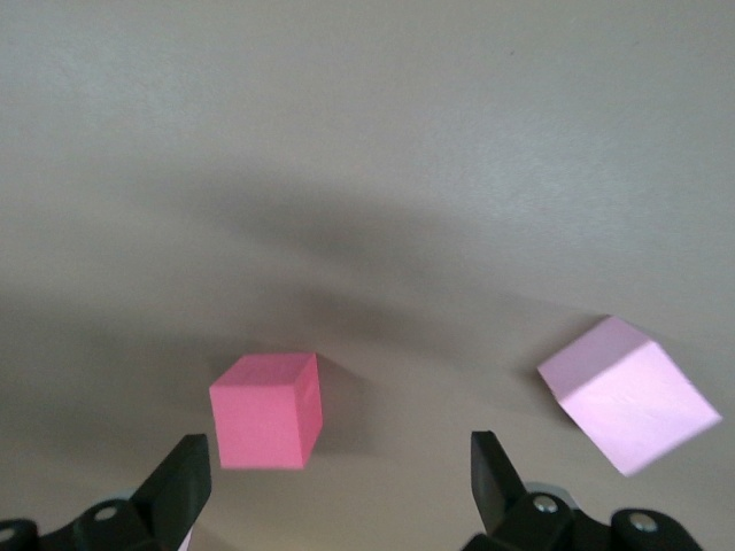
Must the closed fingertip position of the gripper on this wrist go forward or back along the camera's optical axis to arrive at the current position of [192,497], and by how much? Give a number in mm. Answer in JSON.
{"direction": "back", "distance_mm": 30}

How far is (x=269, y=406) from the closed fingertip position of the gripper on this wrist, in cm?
13.5

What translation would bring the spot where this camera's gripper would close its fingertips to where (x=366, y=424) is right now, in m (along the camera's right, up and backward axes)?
(0.008, -0.052, -0.175)

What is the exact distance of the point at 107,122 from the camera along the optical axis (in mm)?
329

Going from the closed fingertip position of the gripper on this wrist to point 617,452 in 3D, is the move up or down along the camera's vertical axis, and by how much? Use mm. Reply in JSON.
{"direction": "down", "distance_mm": 42}

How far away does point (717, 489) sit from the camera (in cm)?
30.6

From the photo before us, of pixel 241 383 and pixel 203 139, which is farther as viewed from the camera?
pixel 203 139

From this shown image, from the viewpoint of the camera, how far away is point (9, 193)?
1.154ft

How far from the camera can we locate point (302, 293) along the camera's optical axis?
328 millimetres

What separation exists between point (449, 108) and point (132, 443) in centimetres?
36.7

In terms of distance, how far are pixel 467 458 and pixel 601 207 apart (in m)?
0.20

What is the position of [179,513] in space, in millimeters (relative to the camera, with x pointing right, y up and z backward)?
(-54, -67, -125)

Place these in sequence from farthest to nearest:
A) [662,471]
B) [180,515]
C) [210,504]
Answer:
[210,504]
[662,471]
[180,515]

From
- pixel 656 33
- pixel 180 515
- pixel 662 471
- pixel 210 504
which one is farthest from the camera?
pixel 210 504

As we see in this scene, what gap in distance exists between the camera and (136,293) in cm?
35.0

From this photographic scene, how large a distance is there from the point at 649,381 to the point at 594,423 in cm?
3.8

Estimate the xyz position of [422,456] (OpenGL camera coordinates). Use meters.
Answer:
(0.039, -0.136, -0.336)

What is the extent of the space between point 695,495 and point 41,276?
523 millimetres

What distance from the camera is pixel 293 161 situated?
312 millimetres

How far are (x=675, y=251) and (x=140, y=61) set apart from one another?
0.39 m

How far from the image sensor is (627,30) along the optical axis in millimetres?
266

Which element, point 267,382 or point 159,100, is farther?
point 159,100

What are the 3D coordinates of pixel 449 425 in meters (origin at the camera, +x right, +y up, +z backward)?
(0.059, -0.110, -0.328)

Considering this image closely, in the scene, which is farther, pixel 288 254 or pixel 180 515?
pixel 288 254

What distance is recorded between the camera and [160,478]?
11.8cm

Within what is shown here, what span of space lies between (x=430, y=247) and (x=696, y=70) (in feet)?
0.63

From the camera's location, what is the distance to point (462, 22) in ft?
0.92
